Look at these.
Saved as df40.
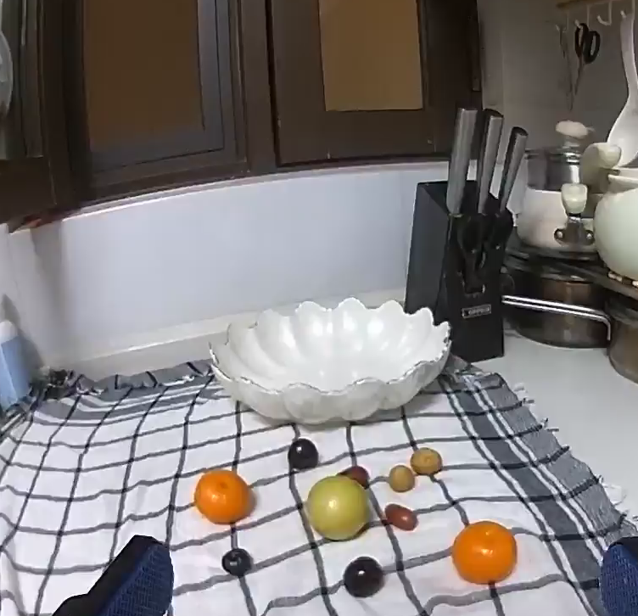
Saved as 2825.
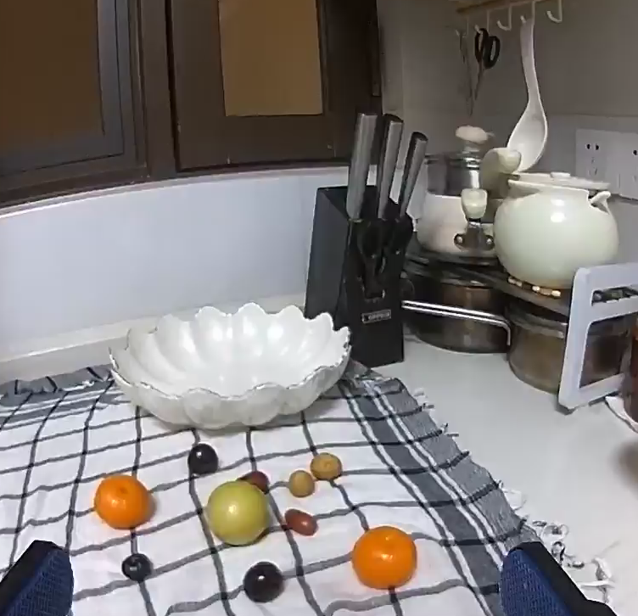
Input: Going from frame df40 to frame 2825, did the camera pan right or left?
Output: Right
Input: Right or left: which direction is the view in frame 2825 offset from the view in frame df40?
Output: Right
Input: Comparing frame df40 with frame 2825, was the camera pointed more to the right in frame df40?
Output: No
